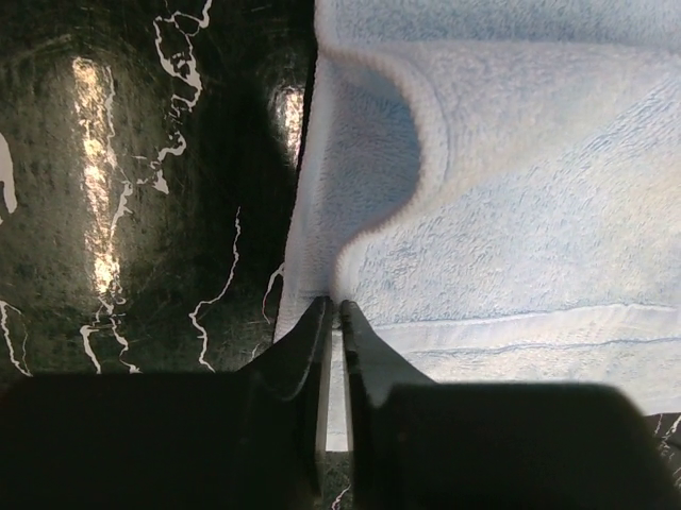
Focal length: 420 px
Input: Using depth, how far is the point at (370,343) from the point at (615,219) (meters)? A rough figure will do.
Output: roughly 0.12 m
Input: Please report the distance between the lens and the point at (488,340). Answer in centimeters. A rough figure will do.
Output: roughly 18 cm
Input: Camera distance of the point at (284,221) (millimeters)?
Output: roughly 134 mm
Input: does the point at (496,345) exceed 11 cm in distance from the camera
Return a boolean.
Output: true
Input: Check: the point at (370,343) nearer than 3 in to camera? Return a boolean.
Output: false
